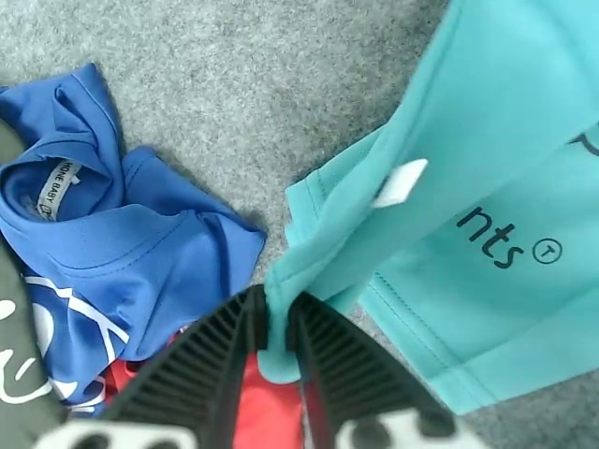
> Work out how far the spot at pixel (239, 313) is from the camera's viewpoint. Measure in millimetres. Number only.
117
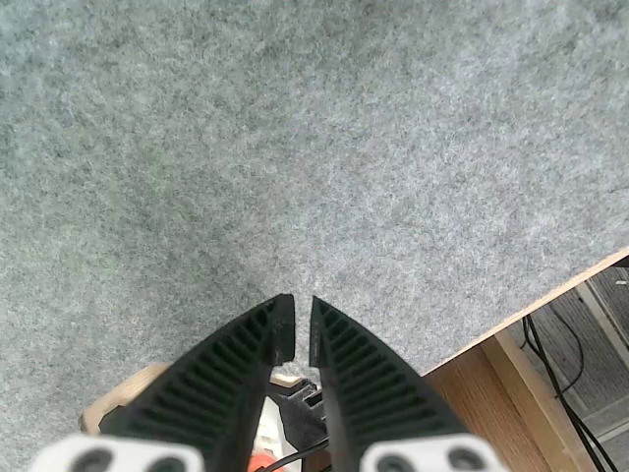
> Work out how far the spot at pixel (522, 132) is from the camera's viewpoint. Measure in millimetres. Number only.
197
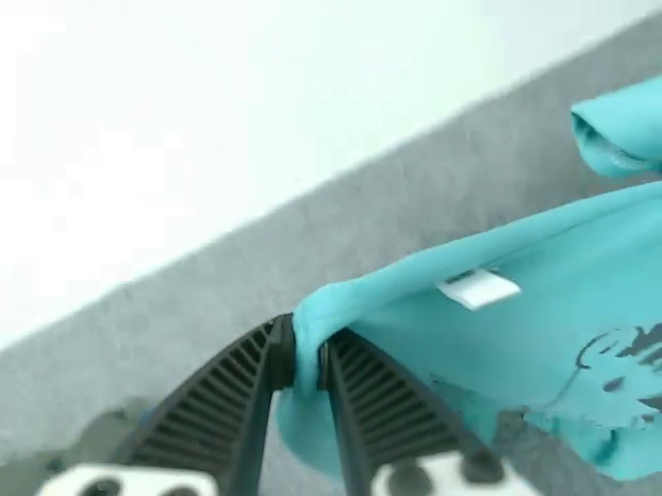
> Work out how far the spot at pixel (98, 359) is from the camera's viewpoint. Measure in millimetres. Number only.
438
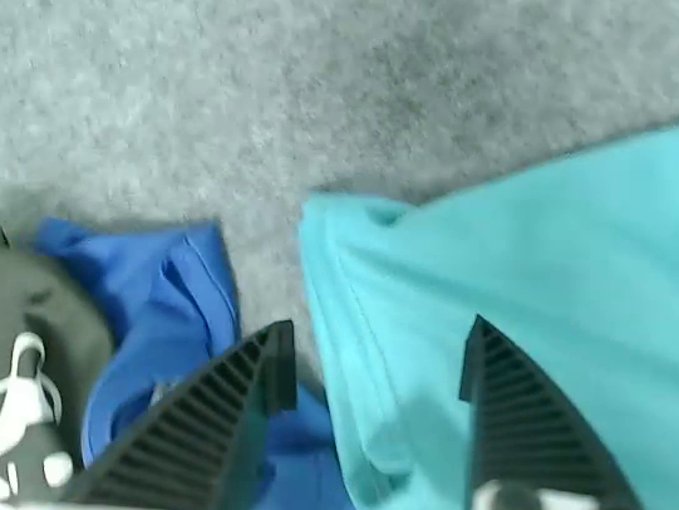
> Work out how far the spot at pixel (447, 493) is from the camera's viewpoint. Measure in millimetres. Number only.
207
